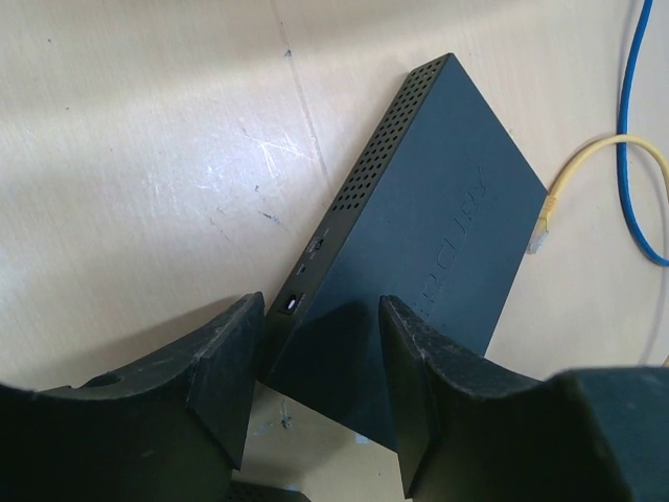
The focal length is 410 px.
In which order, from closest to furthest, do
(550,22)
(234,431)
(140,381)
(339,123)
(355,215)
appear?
(140,381)
(234,431)
(355,215)
(339,123)
(550,22)

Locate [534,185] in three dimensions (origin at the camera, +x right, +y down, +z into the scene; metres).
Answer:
(0.100, -0.036, 0.206)

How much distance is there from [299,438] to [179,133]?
0.126 meters

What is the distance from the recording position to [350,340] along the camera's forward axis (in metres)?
0.147

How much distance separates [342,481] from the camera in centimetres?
18.0

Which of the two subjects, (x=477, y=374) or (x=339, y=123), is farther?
(x=339, y=123)

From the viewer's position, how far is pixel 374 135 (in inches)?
7.07

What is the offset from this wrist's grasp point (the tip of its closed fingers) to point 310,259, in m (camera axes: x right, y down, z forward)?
(-0.004, -0.015, 0.006)

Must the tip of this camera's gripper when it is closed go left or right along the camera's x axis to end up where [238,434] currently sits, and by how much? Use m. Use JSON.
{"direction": "left", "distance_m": 0.021}

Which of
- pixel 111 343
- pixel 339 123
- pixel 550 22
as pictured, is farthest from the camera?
pixel 550 22

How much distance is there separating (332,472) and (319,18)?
0.192 meters

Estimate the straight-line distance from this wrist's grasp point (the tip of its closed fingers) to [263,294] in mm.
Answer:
23

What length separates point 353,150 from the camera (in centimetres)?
17.9

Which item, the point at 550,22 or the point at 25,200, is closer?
the point at 25,200

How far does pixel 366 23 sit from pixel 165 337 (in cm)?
15.5

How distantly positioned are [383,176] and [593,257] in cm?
23.7

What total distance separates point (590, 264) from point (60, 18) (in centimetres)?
33.8

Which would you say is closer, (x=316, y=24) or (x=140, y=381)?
(x=140, y=381)

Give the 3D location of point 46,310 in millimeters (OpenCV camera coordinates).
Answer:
(-85, 15, 118)

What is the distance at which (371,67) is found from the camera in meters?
0.183

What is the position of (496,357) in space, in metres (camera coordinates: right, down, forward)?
(0.094, 0.059, 0.241)

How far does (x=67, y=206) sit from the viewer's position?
0.393ft

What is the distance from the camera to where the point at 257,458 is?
6.17 inches

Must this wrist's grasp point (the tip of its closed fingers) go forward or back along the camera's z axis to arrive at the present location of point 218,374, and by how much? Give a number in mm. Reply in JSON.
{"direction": "back", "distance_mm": 56}

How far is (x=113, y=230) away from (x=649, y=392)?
135 mm

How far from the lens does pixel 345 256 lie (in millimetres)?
145

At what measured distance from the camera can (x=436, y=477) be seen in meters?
0.074
